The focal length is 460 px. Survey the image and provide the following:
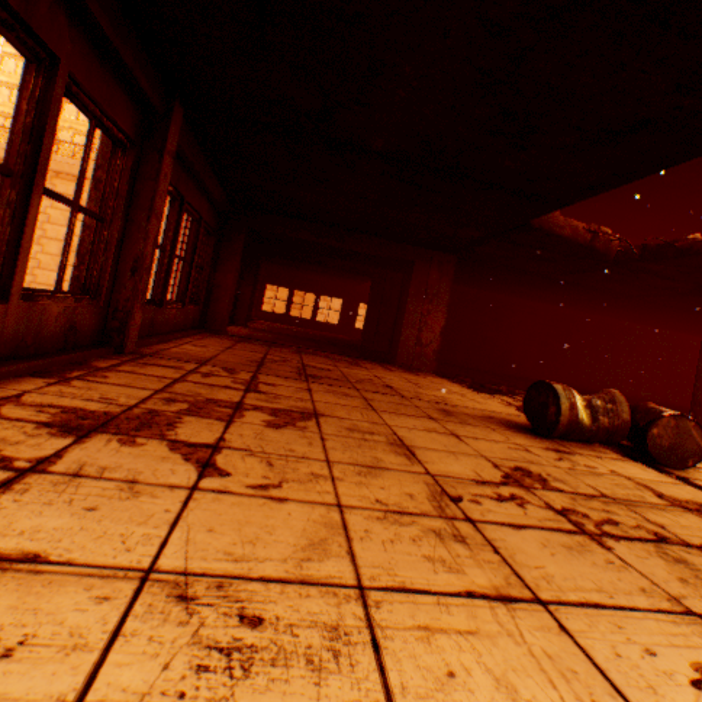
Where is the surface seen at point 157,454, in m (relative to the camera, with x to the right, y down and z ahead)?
(-0.83, 0.44, 2.11)

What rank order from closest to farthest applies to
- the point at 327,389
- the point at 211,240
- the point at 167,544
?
the point at 167,544
the point at 327,389
the point at 211,240

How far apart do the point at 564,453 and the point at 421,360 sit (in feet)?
21.6

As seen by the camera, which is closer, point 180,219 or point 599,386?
point 180,219

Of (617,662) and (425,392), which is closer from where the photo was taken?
(617,662)

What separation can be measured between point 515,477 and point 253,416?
5.49ft

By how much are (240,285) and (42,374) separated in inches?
456

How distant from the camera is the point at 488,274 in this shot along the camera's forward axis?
11.9 m

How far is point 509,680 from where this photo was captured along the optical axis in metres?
1.07

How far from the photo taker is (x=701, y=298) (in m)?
9.52

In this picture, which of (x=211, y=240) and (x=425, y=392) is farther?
(x=211, y=240)

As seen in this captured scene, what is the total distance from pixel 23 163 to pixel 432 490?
10.2 feet

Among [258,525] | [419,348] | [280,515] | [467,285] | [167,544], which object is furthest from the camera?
[467,285]

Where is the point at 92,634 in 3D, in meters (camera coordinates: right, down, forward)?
(-0.52, 0.57, 1.02)

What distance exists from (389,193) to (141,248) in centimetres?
343

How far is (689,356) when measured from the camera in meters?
16.8

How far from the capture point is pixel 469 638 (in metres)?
1.20

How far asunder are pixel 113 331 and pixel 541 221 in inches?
230

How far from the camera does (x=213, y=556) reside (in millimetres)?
1383

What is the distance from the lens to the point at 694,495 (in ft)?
10.2

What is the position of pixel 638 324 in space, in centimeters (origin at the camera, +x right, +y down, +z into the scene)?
(1059, -103, 1635)

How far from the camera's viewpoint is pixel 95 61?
3.31 metres

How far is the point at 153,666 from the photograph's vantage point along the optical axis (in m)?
0.97
